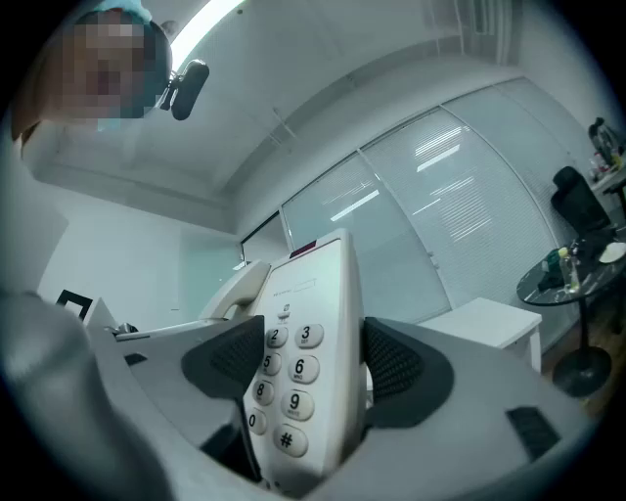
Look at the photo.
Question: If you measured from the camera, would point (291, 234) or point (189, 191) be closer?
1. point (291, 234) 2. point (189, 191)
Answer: 1.

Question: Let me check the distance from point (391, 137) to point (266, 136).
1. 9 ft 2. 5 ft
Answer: 2.

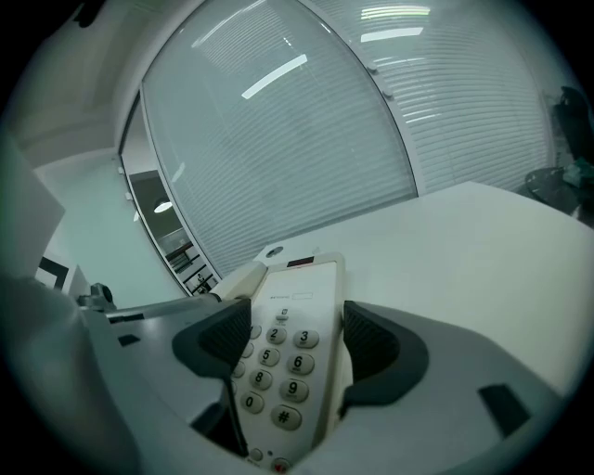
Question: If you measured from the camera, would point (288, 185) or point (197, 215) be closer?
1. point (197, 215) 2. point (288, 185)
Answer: 2.

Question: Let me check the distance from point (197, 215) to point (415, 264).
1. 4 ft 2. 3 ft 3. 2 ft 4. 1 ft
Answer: 2.

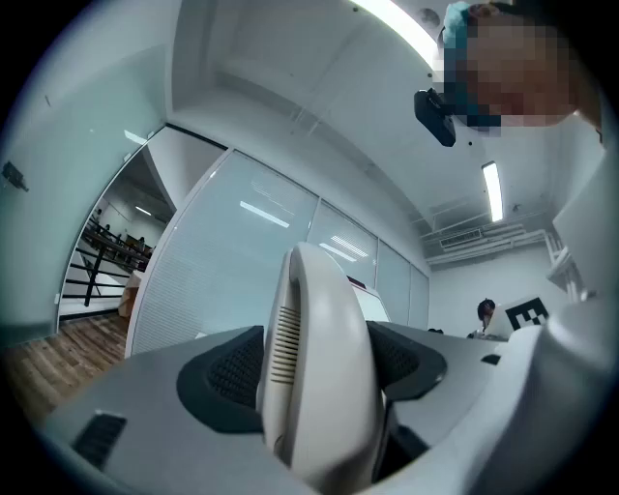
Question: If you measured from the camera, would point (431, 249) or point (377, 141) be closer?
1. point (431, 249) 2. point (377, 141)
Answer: 2.

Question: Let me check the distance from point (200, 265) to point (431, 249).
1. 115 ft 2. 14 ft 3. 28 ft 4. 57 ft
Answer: 2.

